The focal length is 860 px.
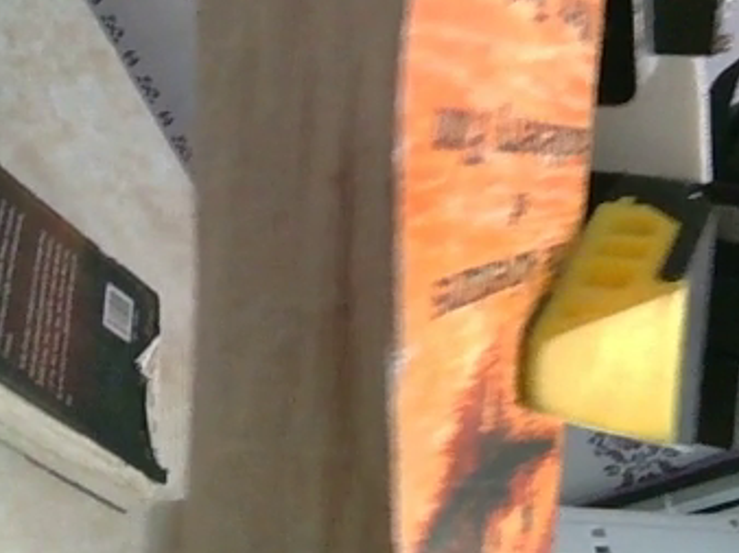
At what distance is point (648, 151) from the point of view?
232mm

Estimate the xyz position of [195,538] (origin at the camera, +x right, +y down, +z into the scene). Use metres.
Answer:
(-0.025, 0.038, 0.127)

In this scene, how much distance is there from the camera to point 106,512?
0.45 meters

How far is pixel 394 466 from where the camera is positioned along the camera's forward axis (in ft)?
0.39

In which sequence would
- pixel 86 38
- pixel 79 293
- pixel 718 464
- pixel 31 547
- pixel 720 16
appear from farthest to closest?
pixel 718 464, pixel 86 38, pixel 79 293, pixel 31 547, pixel 720 16

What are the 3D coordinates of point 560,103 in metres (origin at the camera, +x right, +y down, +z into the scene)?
(0.036, -0.033, 0.164)

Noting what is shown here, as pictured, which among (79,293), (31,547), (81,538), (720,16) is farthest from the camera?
(79,293)

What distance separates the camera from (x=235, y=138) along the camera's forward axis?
0.374 ft

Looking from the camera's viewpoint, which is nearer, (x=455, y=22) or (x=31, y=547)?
(x=455, y=22)

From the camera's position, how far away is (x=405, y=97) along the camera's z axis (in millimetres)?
107

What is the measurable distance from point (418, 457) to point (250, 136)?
5.0 cm

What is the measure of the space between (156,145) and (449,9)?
556 mm

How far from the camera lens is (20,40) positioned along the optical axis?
0.53 m

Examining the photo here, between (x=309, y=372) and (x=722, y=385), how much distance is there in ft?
0.47

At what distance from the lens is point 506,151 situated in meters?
0.14

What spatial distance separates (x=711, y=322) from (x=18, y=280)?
333 millimetres

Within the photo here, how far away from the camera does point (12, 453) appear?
15.93 inches

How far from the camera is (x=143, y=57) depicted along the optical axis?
2.368 feet

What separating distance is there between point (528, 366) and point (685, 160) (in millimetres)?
97

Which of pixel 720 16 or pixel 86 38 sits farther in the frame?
pixel 86 38

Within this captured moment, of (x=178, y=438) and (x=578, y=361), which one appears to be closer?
(x=578, y=361)

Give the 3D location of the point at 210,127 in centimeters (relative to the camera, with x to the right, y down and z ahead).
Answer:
(-2.1, -2.0, 11.5)

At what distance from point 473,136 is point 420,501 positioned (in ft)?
0.17
